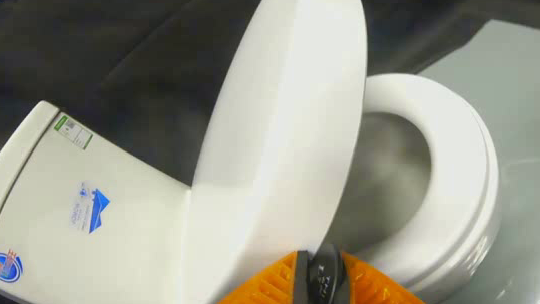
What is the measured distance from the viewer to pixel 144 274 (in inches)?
16.08

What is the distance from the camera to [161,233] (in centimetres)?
47.6

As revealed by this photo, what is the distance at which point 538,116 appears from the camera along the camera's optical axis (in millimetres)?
470

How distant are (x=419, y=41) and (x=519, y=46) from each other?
0.29 meters

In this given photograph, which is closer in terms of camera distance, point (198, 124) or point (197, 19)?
point (197, 19)

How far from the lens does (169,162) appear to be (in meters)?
1.03

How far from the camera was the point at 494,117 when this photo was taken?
54.7 centimetres

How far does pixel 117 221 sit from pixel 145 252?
0.06 m

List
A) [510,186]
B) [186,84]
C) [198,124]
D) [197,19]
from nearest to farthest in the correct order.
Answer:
[510,186]
[197,19]
[186,84]
[198,124]

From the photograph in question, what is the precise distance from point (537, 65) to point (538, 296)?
54.9 centimetres

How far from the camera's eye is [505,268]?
14.76 inches

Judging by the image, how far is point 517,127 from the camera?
498 millimetres

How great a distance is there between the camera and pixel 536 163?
0.43 metres

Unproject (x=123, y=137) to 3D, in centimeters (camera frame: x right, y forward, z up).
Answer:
(-44.8, 93.5, 3.9)

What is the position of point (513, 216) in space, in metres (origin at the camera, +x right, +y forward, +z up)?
(0.382, 0.414, -0.132)

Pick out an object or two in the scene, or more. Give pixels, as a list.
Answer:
- open bowl [385, 178]
- seat [459, 169]
- lid [280, 127]

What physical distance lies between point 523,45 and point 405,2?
33.3cm
